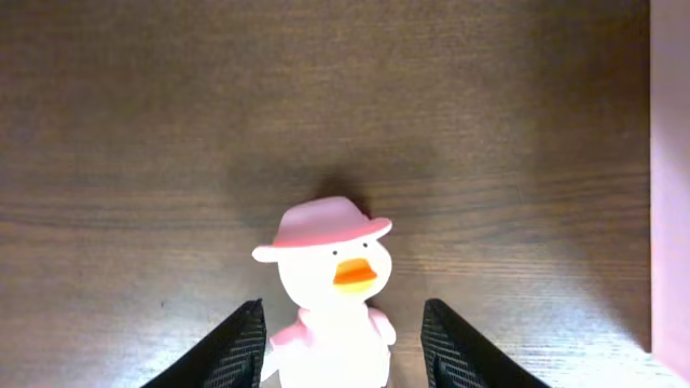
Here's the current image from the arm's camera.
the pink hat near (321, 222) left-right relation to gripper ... Left.
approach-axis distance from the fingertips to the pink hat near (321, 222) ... 0.07 m.
